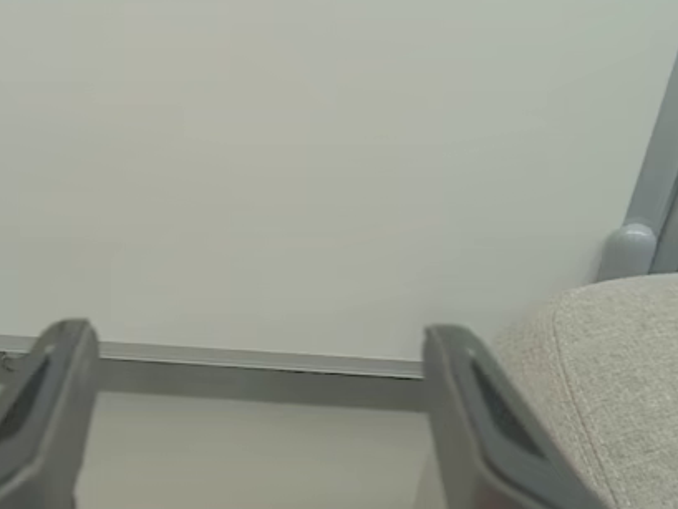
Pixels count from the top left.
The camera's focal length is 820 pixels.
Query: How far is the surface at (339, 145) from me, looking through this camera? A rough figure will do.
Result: about 0.66m
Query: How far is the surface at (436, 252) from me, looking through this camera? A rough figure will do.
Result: about 0.72m
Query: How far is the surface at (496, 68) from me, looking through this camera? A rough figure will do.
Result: about 0.64m
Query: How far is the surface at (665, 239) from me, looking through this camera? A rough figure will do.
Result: about 0.72m
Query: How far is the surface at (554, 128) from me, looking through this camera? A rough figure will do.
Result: about 0.67m
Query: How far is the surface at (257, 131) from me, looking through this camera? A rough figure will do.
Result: about 0.65m
